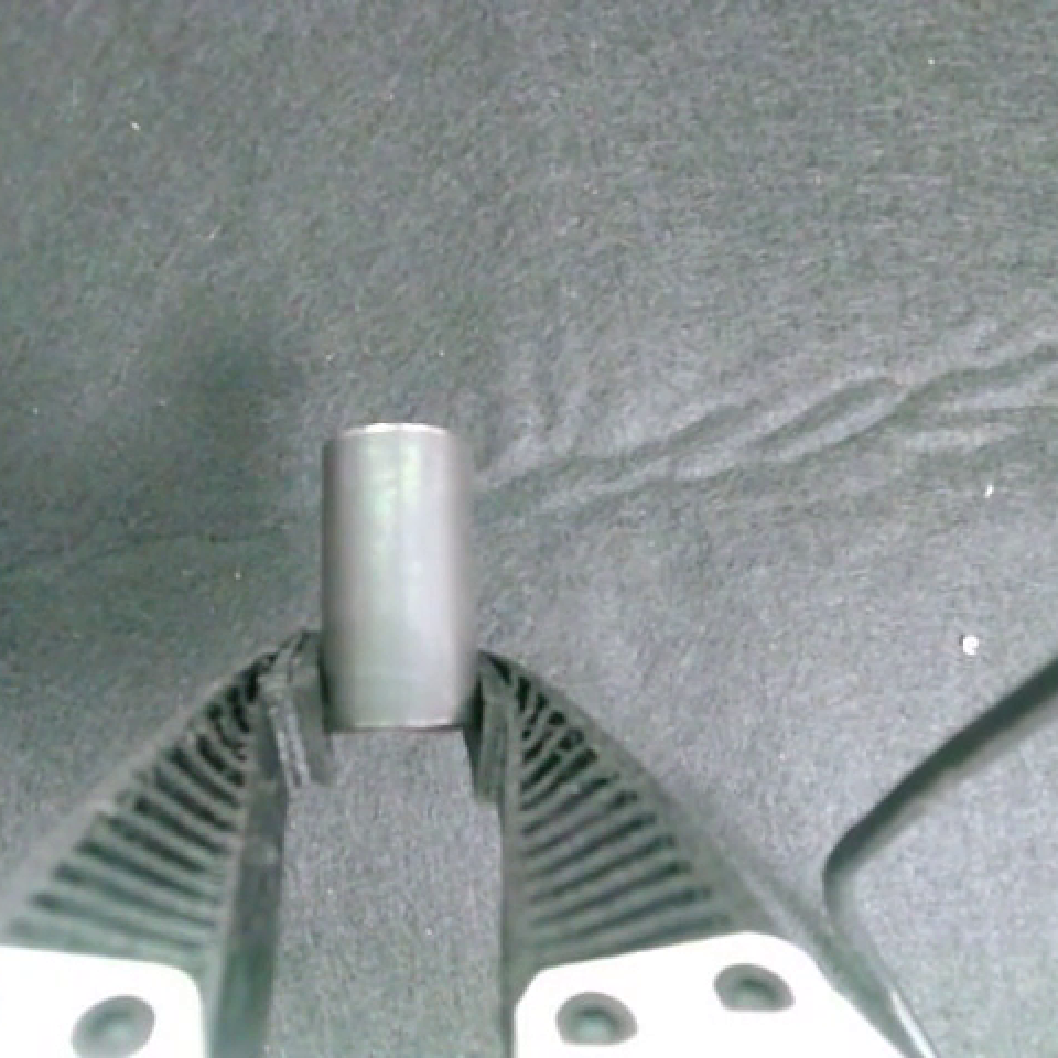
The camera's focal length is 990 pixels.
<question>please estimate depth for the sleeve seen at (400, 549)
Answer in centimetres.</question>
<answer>It's about 12.6 centimetres away.</answer>
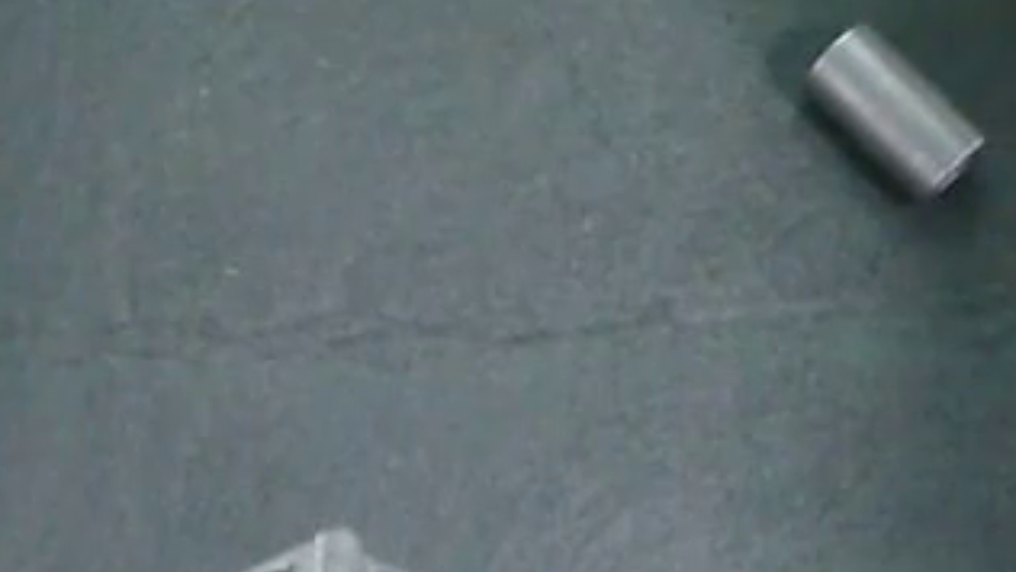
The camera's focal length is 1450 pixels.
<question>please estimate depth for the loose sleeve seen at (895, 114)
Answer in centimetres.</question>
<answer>It's about 27.5 centimetres away.</answer>
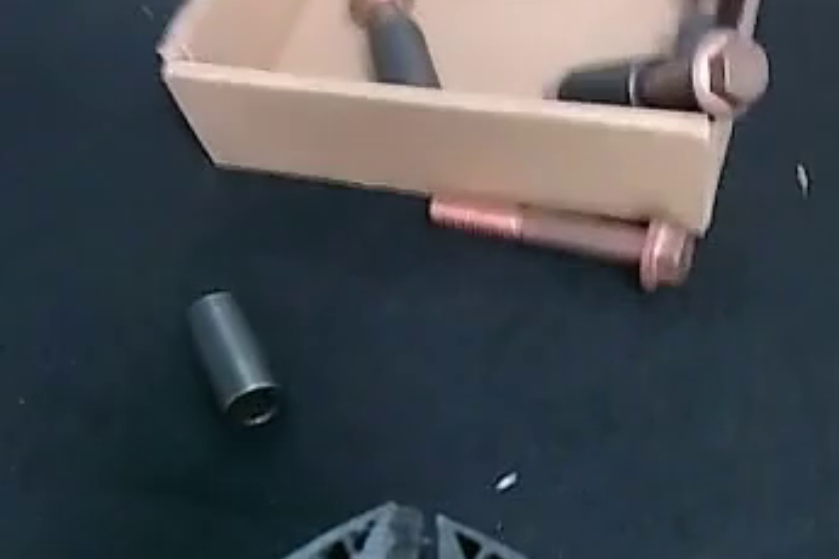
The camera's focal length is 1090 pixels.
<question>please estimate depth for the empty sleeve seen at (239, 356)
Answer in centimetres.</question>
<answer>It's about 27.6 centimetres away.</answer>
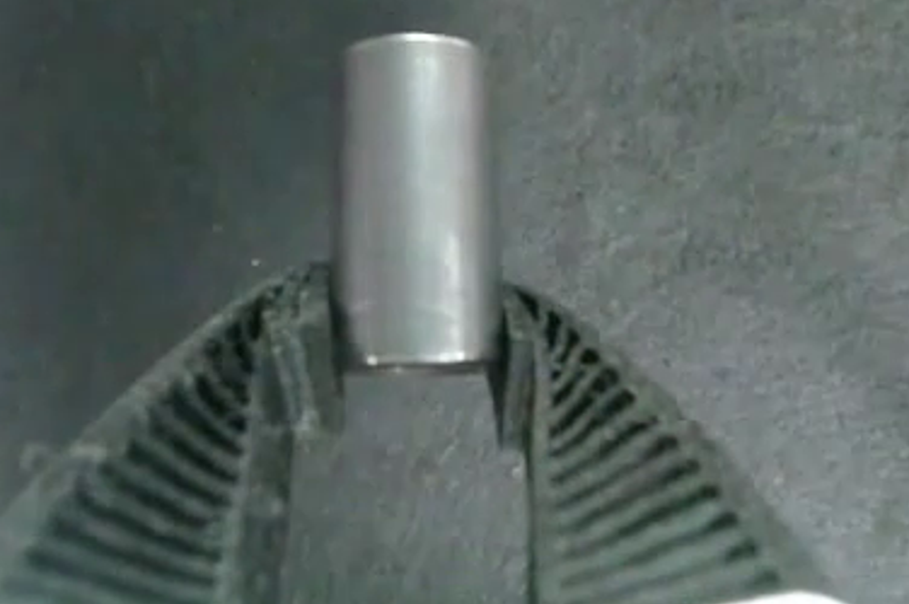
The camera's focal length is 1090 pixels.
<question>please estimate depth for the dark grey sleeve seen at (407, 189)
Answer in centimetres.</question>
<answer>It's about 12.5 centimetres away.</answer>
